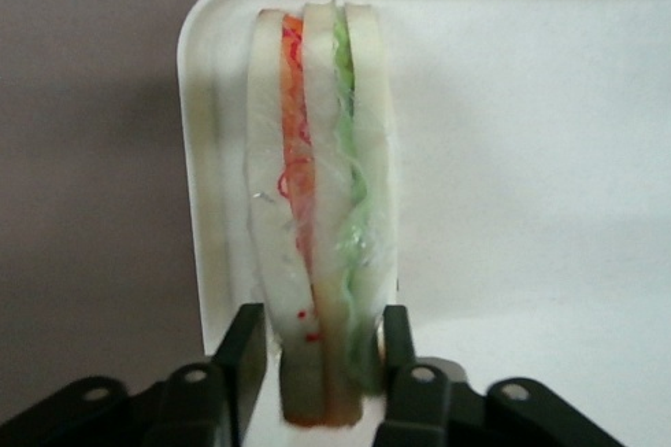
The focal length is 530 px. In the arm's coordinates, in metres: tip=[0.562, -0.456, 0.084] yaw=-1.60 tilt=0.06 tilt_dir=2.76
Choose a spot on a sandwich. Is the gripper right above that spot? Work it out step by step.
Sandwich: pixel (321, 181)
Where the gripper would land: (325, 330)
Error right in the picture ≈ 0.001 m
Error up in the picture ≈ 0.049 m
Picture right, in the arm's axes = (cos(yaw), sin(yaw)) = (cos(-1.60), sin(-1.60)) = (-0.029, -1.000)
Picture up, in the arm's axes = (-sin(yaw), cos(yaw)) = (1.000, -0.029)
Move = error right × picture right + error up × picture up = 0.001 × (-0.029, -1.000) + 0.049 × (1.000, -0.029) = (0.049, -0.002) m
Goal = tip + move = (0.562, -0.456) + (0.049, -0.002) = (0.611, -0.458) m
Length of the move = √(0.049² + (-0.002)²) = 0.049 m
Lined up (within 0.02 m)? 0.049 ≥ 0.02, so no
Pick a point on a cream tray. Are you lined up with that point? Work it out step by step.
Cream tray: pixel (582, 167)
Where the gripper would land: (325, 330)
Error right in the picture ≈ 0.109 m
Error up in the picture ≈ 0.030 m
Picture right, in the arm's axes = (cos(yaw), sin(yaw)) = (cos(-1.60), sin(-1.60)) = (-0.029, -1.000)
Picture up, in the arm's axes = (-sin(yaw), cos(yaw)) = (1.000, -0.029)
Move = error right × picture right + error up × picture up = 0.109 × (-0.029, -1.000) + 0.030 × (1.000, -0.029) = (0.027, -0.110) m
Goal = tip + move = (0.562, -0.456) + (0.027, -0.110) = (0.589, -0.566) m
Length of the move = √(0.027² + (-0.110)²) = 0.113 m
Lined up (within 0.02 m)? 0.113 ≥ 0.02, so no
